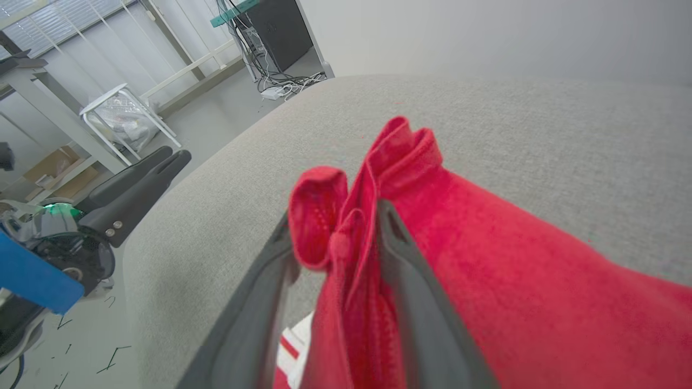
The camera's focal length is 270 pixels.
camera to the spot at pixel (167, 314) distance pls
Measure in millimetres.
Somewhere near 231 mm.
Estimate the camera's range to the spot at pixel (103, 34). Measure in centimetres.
It's roughly 246.3 cm from the lens.
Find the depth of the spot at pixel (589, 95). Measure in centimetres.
25.4 cm from the camera.
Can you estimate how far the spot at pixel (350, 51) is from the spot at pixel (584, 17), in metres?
Estimated: 0.629 m.
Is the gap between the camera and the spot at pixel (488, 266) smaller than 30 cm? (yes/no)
Yes.
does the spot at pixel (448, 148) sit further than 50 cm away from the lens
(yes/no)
No.
